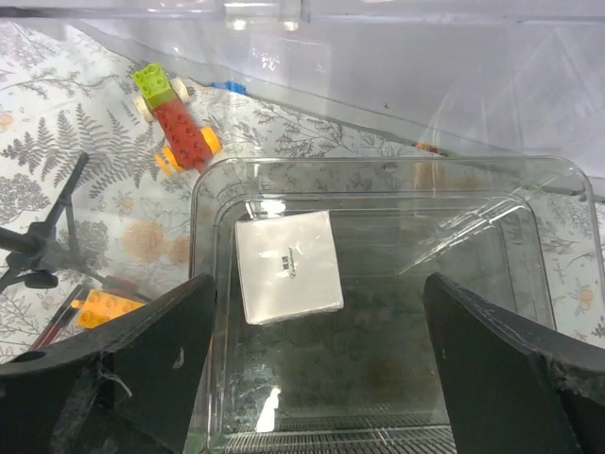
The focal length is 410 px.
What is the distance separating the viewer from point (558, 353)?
0.233 feet

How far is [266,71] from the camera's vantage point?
16.73 inches

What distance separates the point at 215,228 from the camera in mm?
249

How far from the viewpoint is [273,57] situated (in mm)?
401

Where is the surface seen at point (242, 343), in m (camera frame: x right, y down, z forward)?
(-0.052, 0.102, 0.360)

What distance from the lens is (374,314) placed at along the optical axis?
1.253 feet

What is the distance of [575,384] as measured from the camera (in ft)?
0.192

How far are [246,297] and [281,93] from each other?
279 mm

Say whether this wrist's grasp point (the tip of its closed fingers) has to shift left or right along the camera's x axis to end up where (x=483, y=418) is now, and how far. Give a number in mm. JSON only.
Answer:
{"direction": "right", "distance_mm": 36}

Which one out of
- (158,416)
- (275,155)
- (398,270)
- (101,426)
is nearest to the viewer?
(101,426)

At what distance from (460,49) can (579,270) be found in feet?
0.823

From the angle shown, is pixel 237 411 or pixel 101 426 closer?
pixel 101 426

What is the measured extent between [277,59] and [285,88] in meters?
0.043

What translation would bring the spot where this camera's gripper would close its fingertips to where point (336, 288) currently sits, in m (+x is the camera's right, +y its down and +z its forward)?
(0.013, 0.015, 0.082)

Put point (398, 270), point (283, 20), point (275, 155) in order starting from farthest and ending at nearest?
point (275, 155)
point (398, 270)
point (283, 20)

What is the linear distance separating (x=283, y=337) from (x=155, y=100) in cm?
25.1

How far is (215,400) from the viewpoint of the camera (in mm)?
353

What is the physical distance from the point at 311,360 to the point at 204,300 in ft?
0.838

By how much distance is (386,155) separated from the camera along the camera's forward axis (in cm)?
42.4

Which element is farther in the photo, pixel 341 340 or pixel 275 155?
pixel 275 155

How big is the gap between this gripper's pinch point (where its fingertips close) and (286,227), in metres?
0.095

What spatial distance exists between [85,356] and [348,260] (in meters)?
0.330

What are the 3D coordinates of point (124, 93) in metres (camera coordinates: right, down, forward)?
(-0.187, -0.141, 0.438)

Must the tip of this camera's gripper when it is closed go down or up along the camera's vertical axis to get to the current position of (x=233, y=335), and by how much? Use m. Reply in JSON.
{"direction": "down", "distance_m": 0.074}

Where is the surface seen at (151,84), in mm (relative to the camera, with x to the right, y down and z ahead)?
(-141, -133, 390)

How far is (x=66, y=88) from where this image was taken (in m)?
0.439

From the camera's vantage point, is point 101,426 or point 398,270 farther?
point 398,270
